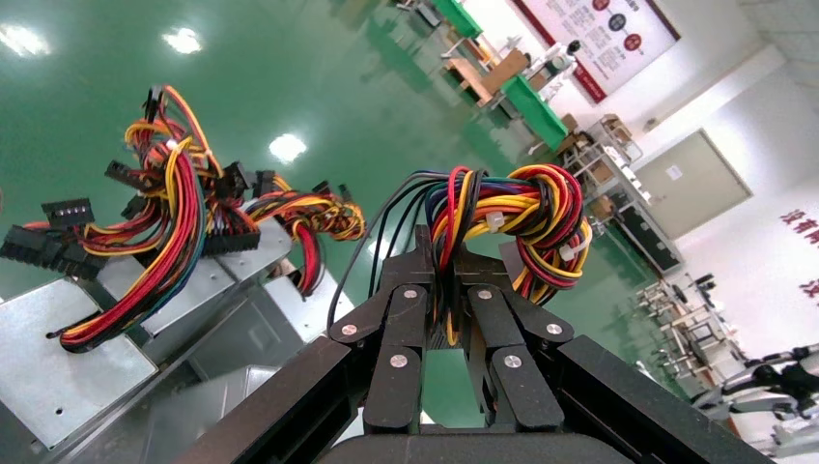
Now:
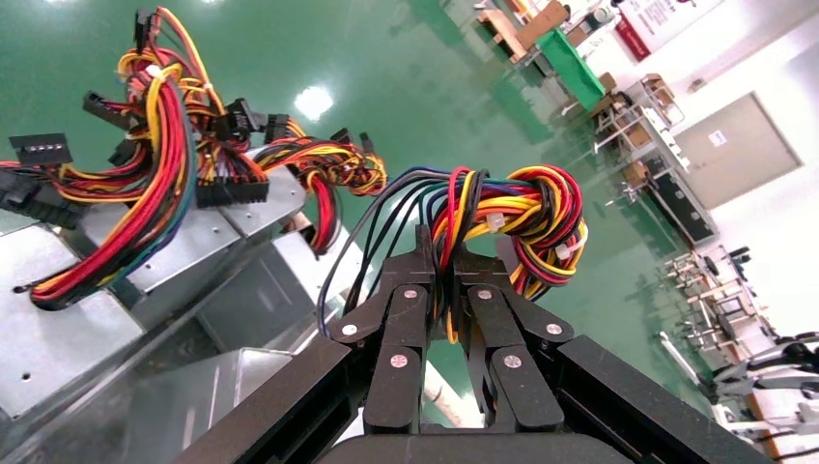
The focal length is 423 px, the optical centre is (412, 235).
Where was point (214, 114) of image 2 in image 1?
[213, 175]
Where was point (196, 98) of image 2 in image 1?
[196, 162]
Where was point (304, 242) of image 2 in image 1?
[292, 284]
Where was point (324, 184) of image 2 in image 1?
[308, 231]
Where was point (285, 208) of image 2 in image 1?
[273, 254]
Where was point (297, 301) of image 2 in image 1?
[286, 338]
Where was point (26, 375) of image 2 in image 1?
[59, 410]
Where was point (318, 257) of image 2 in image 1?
[304, 298]
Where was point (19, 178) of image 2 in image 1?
[50, 238]
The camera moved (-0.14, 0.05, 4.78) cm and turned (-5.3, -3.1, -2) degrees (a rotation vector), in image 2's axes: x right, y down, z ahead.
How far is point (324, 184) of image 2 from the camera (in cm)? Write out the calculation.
Same point in image 1: (308, 231)
Lens distortion: small
With the camera's turn undone = (308, 231) rotated by (5.3, 3.1, 2) degrees = (332, 189)
Disparity in x = 332 - 324 = 8 px, too small to triangulate
Estimated depth ~ 35.9 cm
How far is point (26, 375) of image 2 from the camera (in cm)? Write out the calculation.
Same point in image 1: (59, 410)
Lens distortion: small
With the camera's turn undone = (59, 410) rotated by (5.3, 3.1, 2) degrees = (101, 349)
Disparity in x = 101 - 26 = 75 px
Pixels from centre = 101 - 412 = -311 px
Depth = (focal length * move right - pixels from centre * move ahead) / disparity = (423 * (-0.14) - (-311) * 4.78) / 75 = (-59.22 - (-1486.58)) / 75 = 1427.36 / 75 = 19.0 cm
